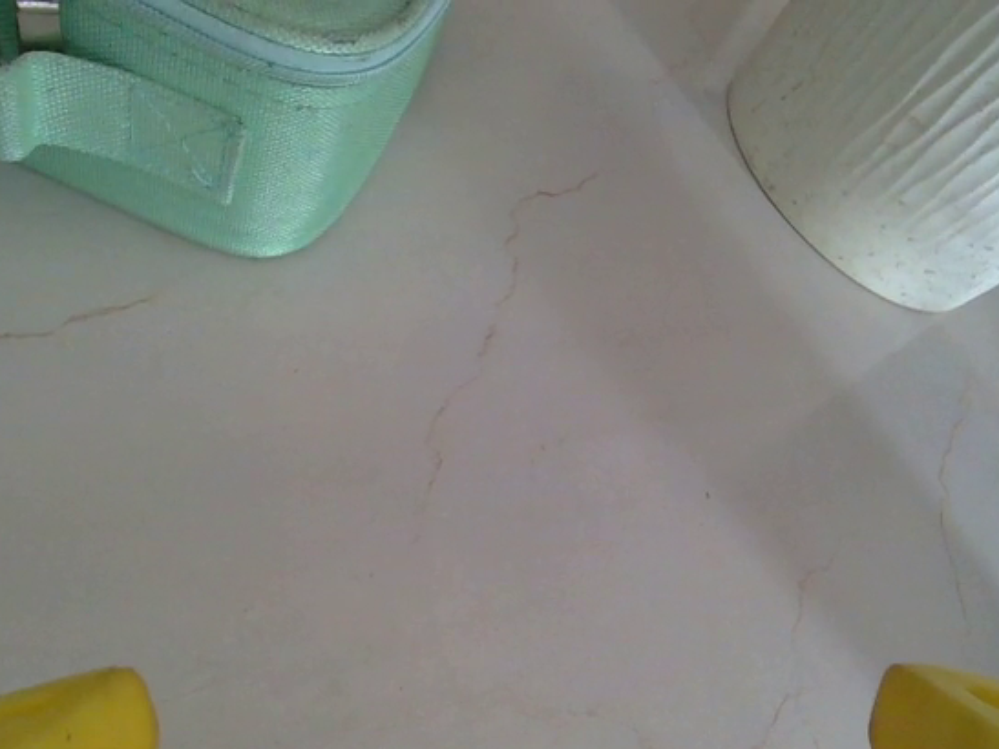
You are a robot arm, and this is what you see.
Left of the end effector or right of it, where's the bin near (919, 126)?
right

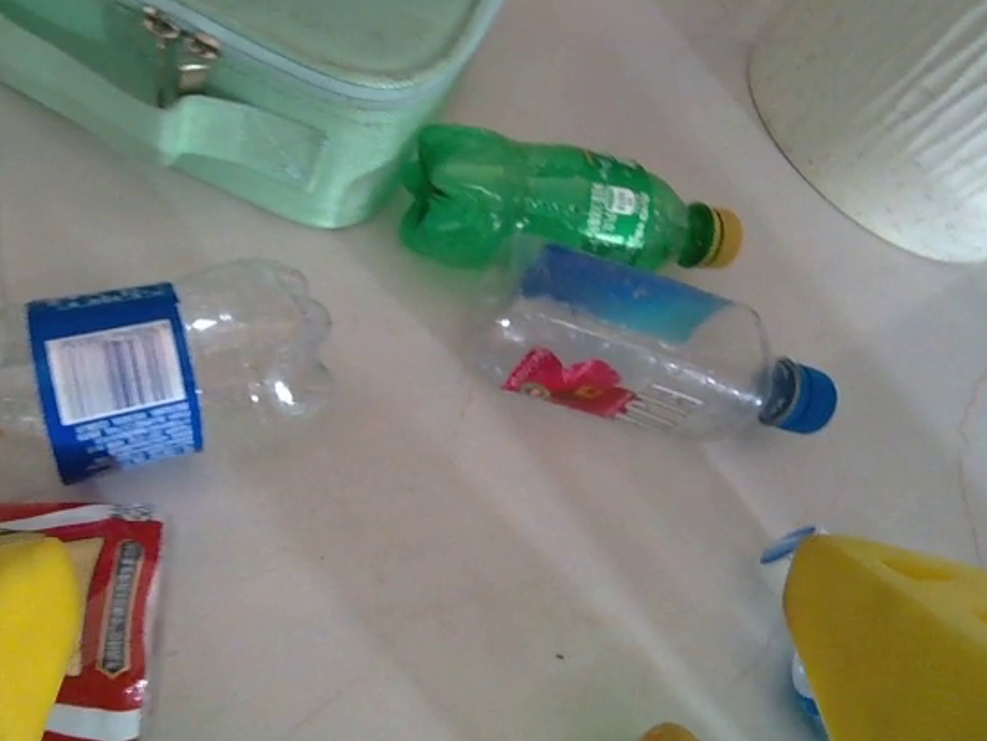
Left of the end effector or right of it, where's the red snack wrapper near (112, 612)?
left

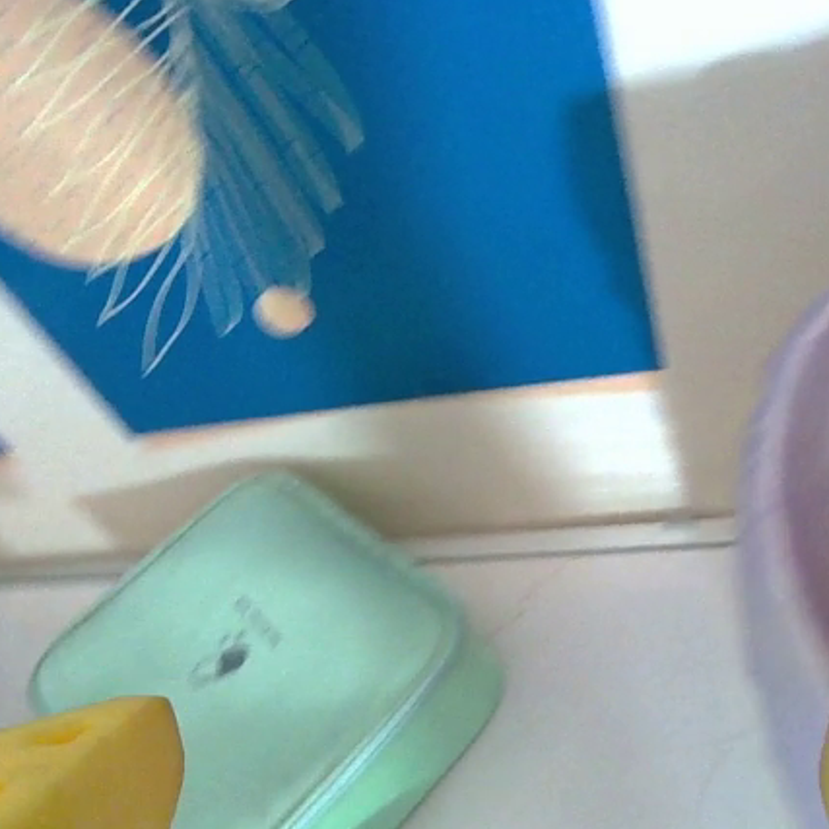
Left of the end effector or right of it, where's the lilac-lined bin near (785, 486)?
right

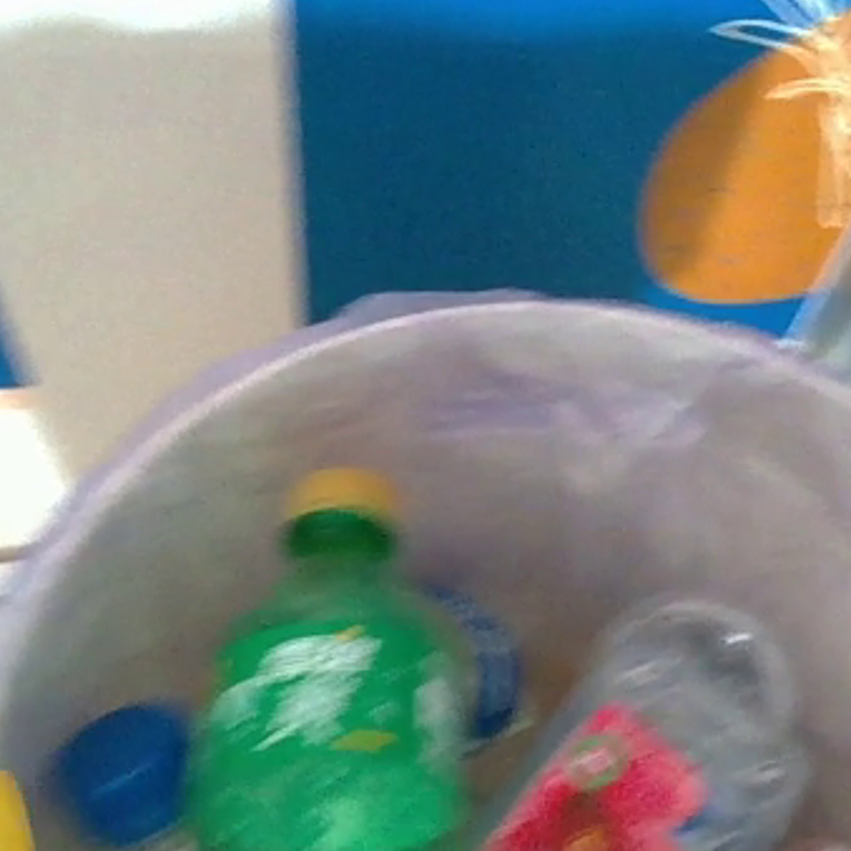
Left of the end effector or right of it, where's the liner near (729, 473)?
right

